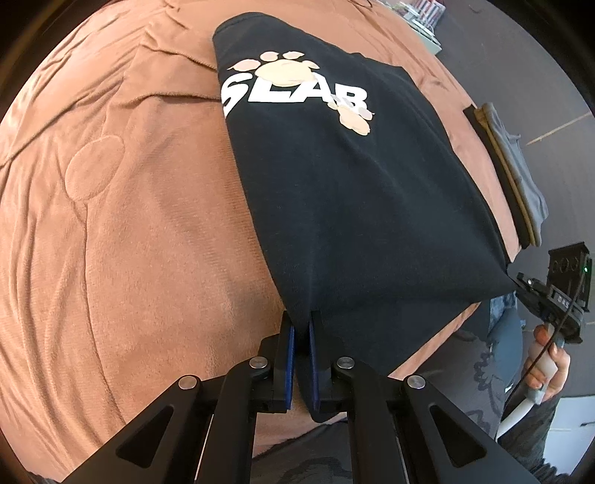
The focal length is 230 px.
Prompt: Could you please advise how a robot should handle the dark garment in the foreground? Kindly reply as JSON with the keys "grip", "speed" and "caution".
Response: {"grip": "pinch the fabric gently at its edge", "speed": "slow and smooth", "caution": "avoid pulling hard or snagging the cloth"}

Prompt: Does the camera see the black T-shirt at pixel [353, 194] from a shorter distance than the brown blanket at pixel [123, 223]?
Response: nope

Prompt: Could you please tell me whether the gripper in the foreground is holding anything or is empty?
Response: Holding dark fabric

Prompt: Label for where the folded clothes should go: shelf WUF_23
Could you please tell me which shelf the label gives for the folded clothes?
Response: The label says the folded clothes should go on shelf WUF_23.

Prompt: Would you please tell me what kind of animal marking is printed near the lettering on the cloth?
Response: Paw prints

